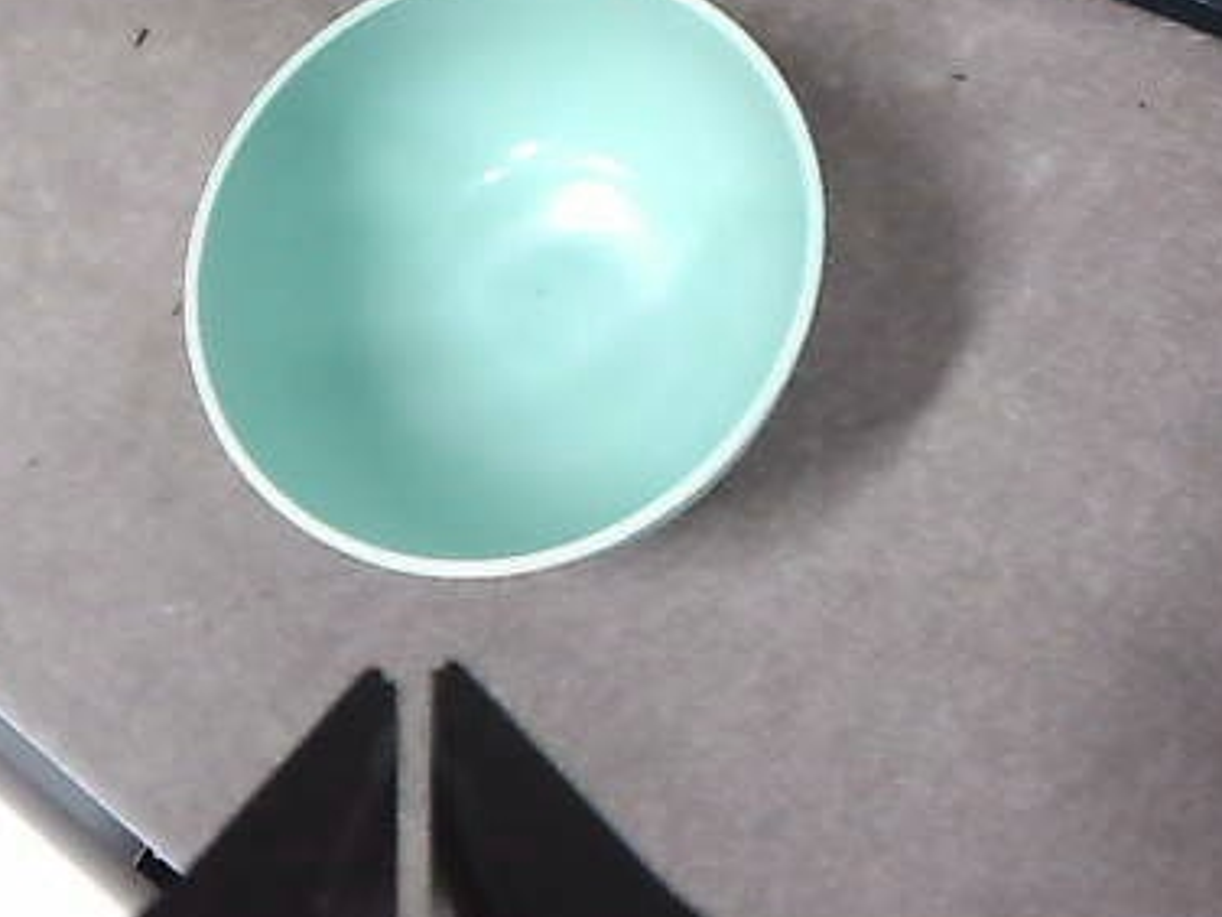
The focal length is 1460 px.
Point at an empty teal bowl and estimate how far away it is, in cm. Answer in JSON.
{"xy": [505, 261], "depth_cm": 32.0}
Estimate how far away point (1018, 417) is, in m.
0.280
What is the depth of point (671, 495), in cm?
25.4
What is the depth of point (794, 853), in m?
0.271
